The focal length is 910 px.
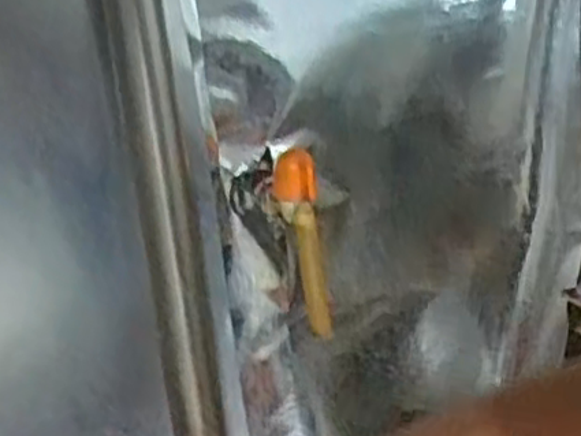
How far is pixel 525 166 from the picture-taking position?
3.575 ft

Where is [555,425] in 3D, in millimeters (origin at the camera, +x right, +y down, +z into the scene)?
(310, 243, 1059)

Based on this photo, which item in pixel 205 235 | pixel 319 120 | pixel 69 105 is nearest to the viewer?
pixel 69 105

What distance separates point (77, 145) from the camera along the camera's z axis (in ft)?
2.76

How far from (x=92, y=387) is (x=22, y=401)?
0.07 meters

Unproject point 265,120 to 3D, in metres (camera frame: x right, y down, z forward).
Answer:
(-0.025, -0.098, 0.924)

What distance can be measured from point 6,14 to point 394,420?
0.60m

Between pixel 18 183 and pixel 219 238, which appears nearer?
pixel 18 183

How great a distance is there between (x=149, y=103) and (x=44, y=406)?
0.32 meters

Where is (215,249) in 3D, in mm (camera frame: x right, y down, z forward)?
(-75, 32, 919)

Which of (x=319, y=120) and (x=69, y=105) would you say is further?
(x=319, y=120)

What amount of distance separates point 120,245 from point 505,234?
0.50m

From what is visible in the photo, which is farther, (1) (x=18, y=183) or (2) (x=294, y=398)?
(2) (x=294, y=398)

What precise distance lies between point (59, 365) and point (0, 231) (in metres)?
0.15

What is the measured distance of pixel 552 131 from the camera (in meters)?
1.07

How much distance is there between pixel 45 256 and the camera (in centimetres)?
86.6

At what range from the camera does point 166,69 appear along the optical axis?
0.85 meters

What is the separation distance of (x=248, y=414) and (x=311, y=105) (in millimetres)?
346

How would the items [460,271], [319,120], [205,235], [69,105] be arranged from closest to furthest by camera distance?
1. [69,105]
2. [205,235]
3. [319,120]
4. [460,271]

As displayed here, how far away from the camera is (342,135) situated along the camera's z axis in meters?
1.08

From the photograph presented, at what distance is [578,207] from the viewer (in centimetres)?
109.1

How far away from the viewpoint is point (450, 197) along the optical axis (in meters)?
1.15

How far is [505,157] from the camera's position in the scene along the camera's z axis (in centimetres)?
112.6
